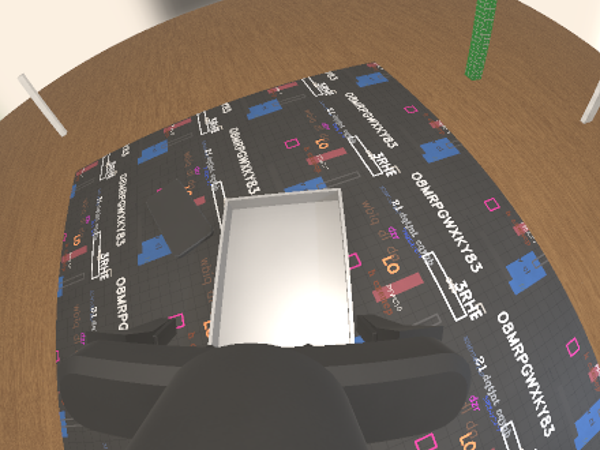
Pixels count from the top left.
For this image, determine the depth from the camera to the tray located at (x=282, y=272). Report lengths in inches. Looks like 15.2 inches.
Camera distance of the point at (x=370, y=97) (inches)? 22.3 inches or so.
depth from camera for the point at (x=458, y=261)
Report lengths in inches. It's roughly 14.4 inches from the lens.
